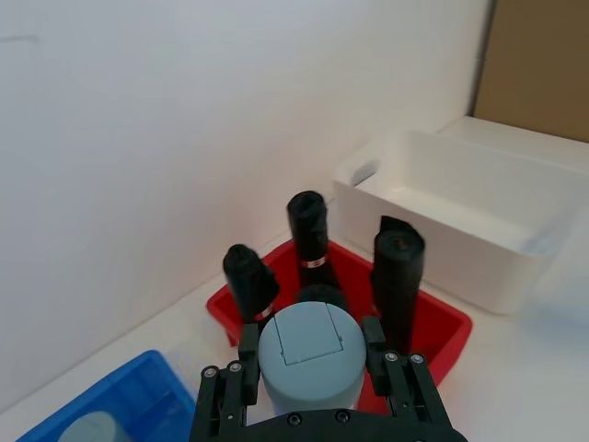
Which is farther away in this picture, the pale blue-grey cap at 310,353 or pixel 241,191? pixel 241,191
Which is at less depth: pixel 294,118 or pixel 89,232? pixel 89,232
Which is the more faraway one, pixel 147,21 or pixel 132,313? pixel 132,313
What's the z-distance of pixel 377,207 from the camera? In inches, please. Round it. 19
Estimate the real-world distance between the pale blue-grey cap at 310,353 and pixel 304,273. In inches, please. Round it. 11
